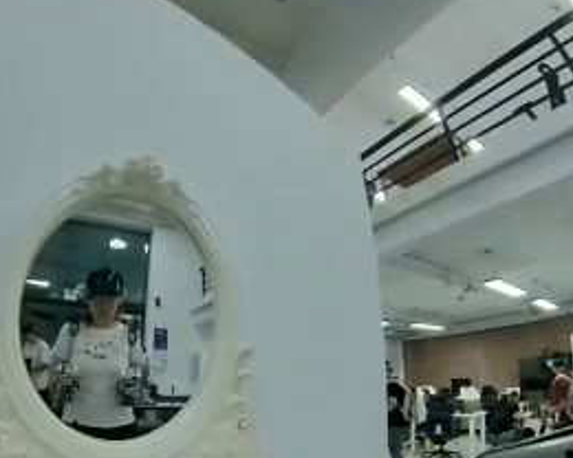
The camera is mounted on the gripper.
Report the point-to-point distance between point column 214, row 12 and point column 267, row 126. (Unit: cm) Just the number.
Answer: 456.3
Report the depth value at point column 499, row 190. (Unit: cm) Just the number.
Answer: 259.2
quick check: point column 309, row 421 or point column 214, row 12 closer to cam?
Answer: point column 309, row 421
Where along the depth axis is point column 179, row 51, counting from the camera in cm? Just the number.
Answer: 107.0
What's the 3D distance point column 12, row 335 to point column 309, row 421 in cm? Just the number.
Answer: 76.6
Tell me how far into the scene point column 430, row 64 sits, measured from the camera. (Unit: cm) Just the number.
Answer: 530.0
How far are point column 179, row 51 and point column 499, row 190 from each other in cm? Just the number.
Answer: 252.2
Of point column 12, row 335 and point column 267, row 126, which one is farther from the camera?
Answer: point column 267, row 126
